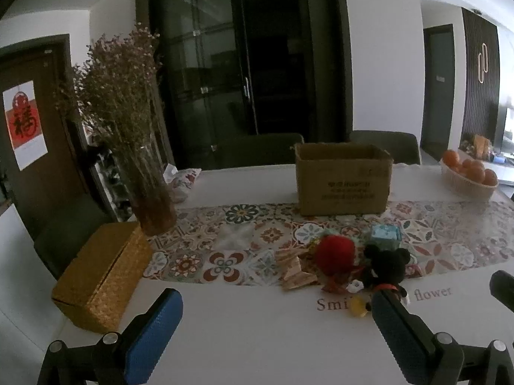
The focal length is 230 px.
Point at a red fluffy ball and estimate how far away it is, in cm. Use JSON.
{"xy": [334, 255], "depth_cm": 39.1}
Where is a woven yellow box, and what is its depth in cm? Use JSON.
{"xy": [93, 290], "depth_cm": 30.3}
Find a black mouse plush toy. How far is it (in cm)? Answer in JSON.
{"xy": [384, 273], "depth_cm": 33.9}
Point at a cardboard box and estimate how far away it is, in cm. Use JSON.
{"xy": [338, 177], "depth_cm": 51.5}
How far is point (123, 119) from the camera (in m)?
0.396
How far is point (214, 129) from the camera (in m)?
1.734
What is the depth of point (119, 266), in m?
0.382
